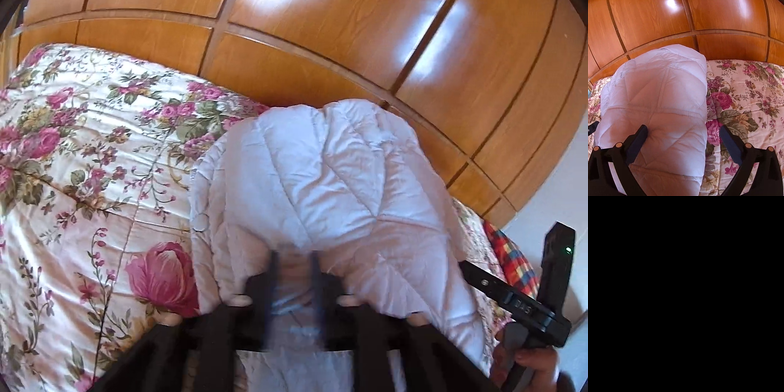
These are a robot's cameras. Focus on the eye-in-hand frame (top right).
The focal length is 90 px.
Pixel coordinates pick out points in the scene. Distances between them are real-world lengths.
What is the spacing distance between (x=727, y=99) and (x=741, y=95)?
47mm

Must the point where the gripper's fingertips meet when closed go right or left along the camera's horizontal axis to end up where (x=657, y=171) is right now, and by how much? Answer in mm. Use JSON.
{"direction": "left", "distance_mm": 27}

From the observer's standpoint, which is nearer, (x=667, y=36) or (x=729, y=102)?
(x=729, y=102)

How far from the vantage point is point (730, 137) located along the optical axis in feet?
0.26

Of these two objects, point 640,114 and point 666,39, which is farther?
point 666,39

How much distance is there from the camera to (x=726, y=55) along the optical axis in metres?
0.38

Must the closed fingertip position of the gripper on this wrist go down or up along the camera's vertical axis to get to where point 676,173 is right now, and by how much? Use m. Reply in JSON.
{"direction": "down", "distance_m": 0.038}

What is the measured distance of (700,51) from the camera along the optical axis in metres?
0.39

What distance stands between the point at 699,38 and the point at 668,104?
1.193 feet

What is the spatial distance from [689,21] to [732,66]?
10.26 inches

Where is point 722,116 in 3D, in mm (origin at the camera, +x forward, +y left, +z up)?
(211, -89, -43)

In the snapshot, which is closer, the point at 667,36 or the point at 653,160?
the point at 653,160

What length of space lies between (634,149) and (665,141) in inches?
1.42

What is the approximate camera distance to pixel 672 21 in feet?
0.99

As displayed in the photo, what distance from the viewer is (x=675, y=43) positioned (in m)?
0.38

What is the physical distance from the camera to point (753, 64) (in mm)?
306

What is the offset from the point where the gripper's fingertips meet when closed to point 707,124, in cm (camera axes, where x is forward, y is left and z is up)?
(7.9, -5.4, -1.9)

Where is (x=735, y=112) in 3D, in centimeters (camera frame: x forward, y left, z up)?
(20.6, -12.2, -3.5)

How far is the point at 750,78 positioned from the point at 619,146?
364 millimetres

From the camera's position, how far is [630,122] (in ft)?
0.37

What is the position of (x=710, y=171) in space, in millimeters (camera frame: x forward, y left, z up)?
(124, -46, -130)

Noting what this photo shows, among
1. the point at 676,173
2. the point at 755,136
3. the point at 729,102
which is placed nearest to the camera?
the point at 676,173

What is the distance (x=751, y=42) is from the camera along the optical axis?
1.005 ft

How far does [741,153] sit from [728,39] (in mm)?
435

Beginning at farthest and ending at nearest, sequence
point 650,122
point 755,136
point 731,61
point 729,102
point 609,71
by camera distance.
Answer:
point 609,71 > point 731,61 > point 729,102 > point 755,136 > point 650,122

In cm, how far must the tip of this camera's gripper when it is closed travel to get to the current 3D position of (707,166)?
9.4

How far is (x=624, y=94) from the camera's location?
138mm
